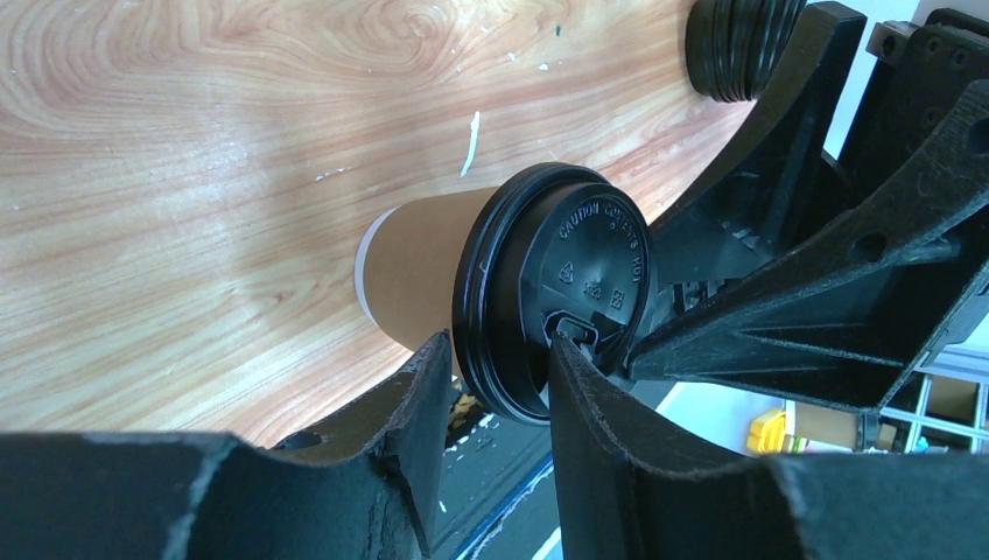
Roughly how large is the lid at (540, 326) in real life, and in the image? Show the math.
Real span ≈ 8.5 cm
Endpoints: (510, 417), (592, 171)
Span in pixels = √((592 − 510)² + (417 − 171)²) = 259 px
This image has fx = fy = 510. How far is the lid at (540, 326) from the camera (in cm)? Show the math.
Distance = focal length × real span / span in pixels = 510 × 8.5 / 259 = 16.7 cm
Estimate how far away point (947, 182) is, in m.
0.12
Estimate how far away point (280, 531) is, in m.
0.04
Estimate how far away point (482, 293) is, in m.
0.14
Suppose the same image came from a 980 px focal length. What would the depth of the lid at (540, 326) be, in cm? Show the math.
Distance = focal length × real span / span in pixels = 980 × 8.5 / 259 = 32.2 cm
